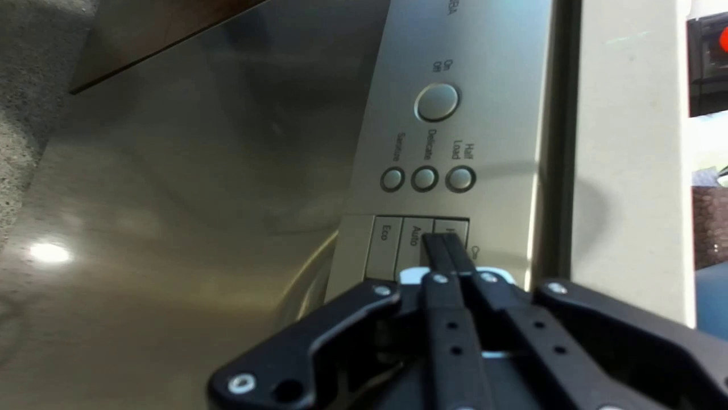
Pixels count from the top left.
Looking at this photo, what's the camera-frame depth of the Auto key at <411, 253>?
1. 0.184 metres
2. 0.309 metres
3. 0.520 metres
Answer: 1.
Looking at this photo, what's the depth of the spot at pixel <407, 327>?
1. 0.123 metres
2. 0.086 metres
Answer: 1.
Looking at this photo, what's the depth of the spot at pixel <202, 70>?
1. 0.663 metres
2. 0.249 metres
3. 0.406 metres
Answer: 3.
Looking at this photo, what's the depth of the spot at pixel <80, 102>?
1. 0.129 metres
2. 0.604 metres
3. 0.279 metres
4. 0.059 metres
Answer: 2.
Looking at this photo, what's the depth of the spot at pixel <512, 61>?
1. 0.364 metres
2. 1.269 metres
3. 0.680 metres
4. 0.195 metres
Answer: 4.
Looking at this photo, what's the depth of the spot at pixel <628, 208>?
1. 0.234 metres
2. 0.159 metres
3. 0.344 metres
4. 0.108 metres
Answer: 2.
